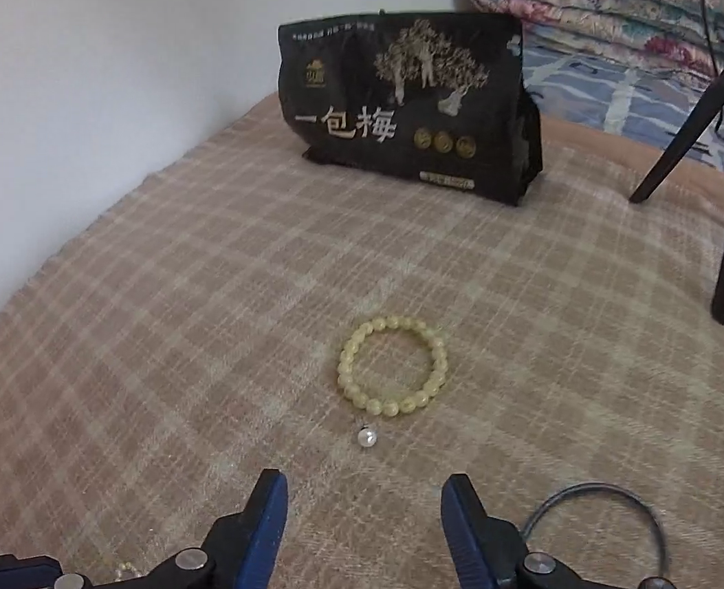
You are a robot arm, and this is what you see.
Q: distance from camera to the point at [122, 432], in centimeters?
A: 21.0 cm
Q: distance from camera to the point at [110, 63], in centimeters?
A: 38.9 cm
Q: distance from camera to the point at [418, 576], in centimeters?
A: 13.4 cm
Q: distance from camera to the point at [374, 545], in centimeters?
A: 14.7 cm
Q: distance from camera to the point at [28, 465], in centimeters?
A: 20.3 cm
